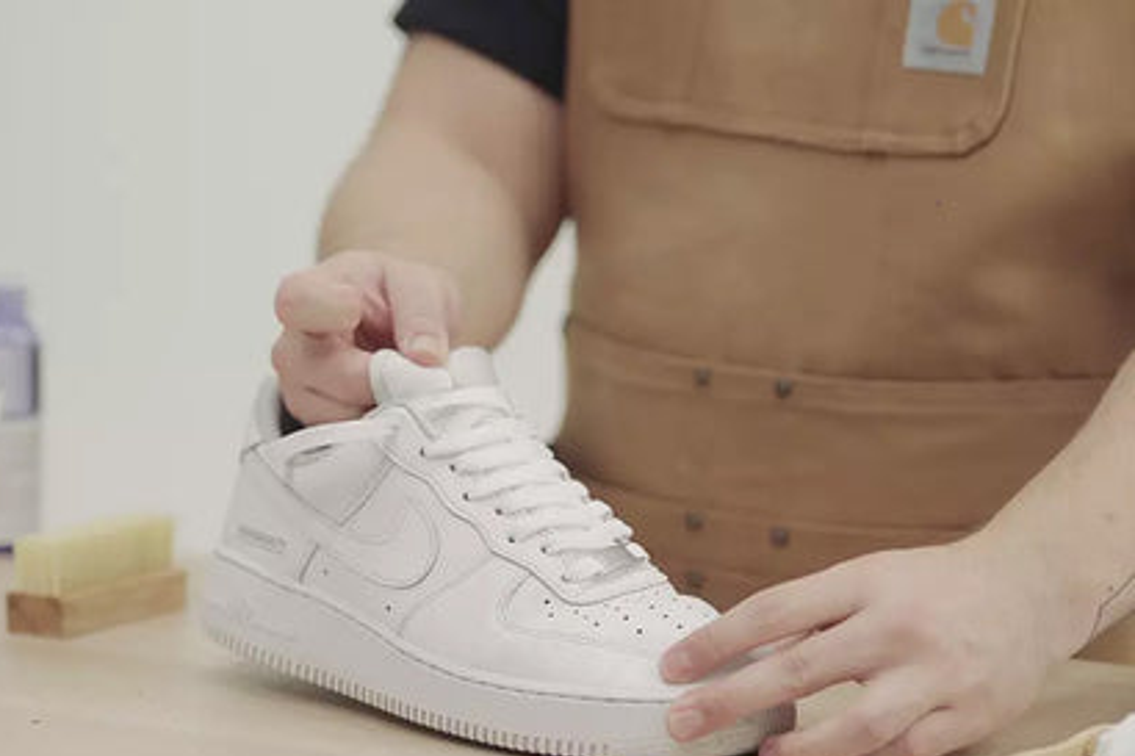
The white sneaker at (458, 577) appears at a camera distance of 154 cm.
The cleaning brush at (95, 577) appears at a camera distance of 179 cm.
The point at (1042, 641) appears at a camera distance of 153 cm.
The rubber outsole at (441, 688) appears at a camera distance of 153 cm.
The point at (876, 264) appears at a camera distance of 187 cm.
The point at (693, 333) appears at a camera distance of 193 cm.
